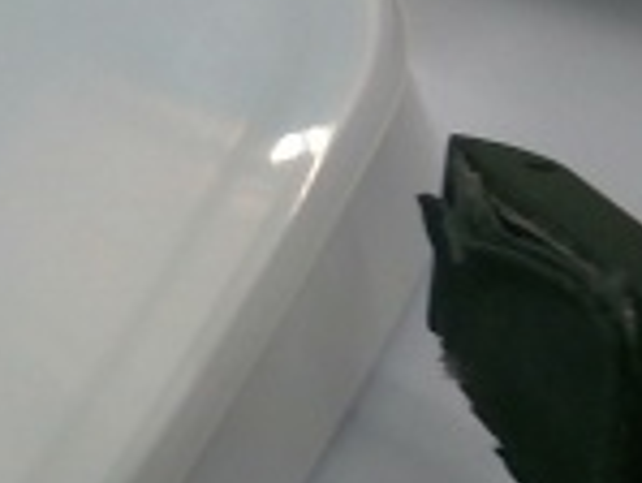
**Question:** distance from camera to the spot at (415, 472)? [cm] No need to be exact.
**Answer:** 17cm.

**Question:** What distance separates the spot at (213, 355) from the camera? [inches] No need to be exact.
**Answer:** 5in.

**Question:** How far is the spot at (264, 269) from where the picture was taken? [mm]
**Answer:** 123mm.

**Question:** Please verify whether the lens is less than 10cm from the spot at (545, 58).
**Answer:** No.

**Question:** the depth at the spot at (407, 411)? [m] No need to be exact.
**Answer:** 0.17m.

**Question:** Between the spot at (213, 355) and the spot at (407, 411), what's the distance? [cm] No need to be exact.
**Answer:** 6cm.

